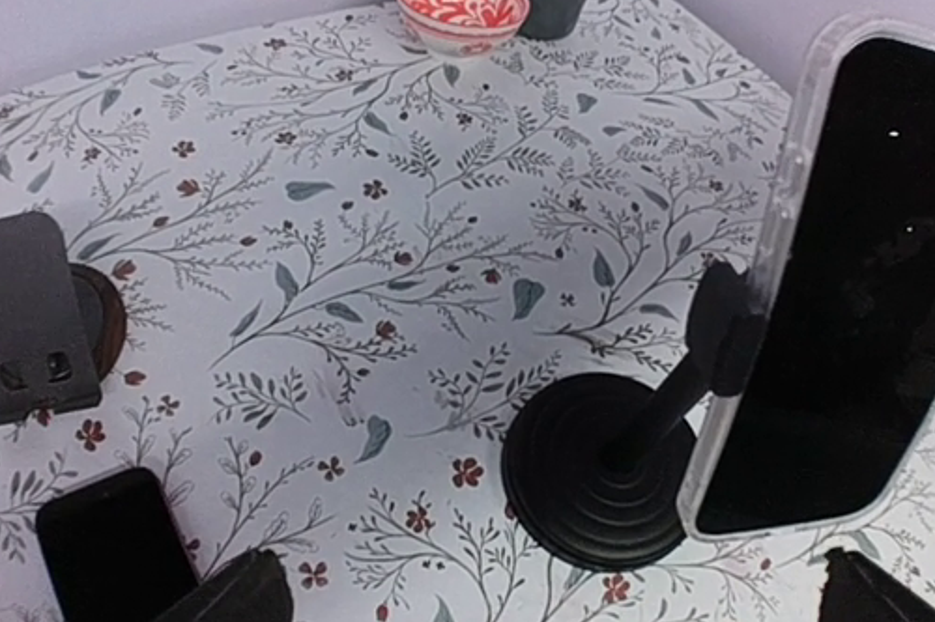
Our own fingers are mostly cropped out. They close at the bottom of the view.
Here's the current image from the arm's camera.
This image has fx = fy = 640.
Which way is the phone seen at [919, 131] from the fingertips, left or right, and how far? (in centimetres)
right: 7.8 centimetres
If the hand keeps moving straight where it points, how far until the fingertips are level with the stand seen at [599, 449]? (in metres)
0.191 metres
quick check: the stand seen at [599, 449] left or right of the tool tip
right
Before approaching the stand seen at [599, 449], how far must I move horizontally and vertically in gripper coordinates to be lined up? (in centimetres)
right: 2.5 centimetres; down: 13.5 centimetres
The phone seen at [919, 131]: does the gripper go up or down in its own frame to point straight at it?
up
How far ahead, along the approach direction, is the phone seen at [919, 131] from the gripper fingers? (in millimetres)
58 millimetres
